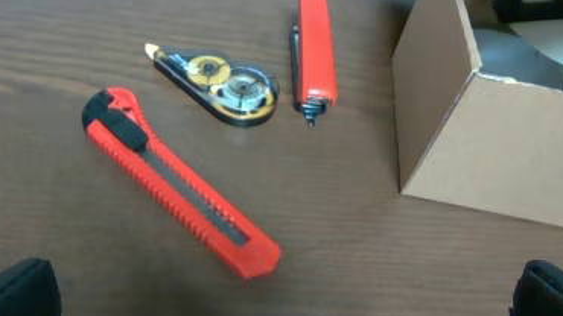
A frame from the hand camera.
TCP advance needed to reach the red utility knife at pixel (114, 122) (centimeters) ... 17.6
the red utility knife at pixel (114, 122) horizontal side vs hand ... left
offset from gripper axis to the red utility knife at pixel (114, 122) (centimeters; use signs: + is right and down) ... (-9.4, 5.4)
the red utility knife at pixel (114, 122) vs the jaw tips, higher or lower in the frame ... higher
